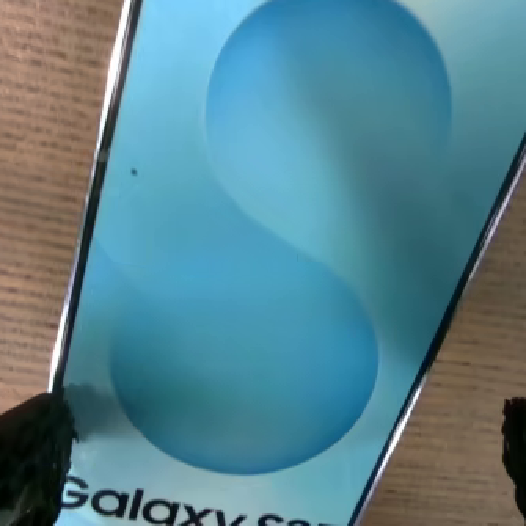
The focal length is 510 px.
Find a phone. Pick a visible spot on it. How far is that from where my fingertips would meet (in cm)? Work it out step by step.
Where the fingertips would meet: pixel (292, 424), depth ≈ 9.5 cm
Phone: pixel (330, 93), depth ≈ 8.4 cm
Forward = object depth - fingertip depth = 8.4 - 9.5 = -1.1 cm
Right of the fingertips ≈ 0.6 cm
Down from the fingertips ≈ -5.9 cm
Total distance = sqrt(forward^2 + right^2 + down^2) = sqrt((-1.1)^2 + 0.6^2 + (-5.9)^2) = 6.0 cm
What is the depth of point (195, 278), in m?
0.09
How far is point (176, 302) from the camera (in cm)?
9.4
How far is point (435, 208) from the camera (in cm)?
9.2
